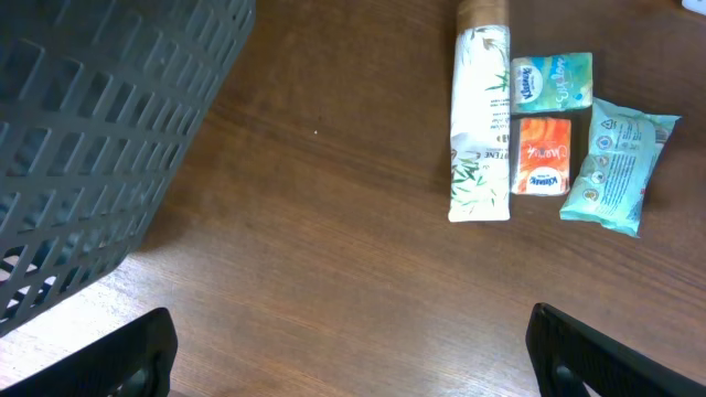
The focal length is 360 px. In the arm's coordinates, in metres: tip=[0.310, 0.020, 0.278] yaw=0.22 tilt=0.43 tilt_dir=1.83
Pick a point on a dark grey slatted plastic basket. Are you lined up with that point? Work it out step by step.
Dark grey slatted plastic basket: pixel (99, 143)
Where the gripper would land: (358, 223)
Error right in the image ~ -0.161 m
Error up in the image ~ 0.063 m
Image right, in the arm's axes = (cos(yaw), sin(yaw)) = (cos(0.22), sin(0.22)) = (0.976, 0.218)
Image up, in the arm's axes = (-sin(yaw), cos(yaw)) = (-0.218, 0.976)
Move = error right * image right + error up * image up = -0.161 * (0.976, 0.218) + 0.063 * (-0.218, 0.976) = (-0.171, 0.026) m
New position = tip + move = (0.310, 0.020) + (-0.171, 0.026) = (0.139, 0.046) m
Distance to move = sqrt((-0.171)**2 + 0.026**2) = 0.173 m
Lined up (within 0.02 m)? 0.173 >= 0.02, so no
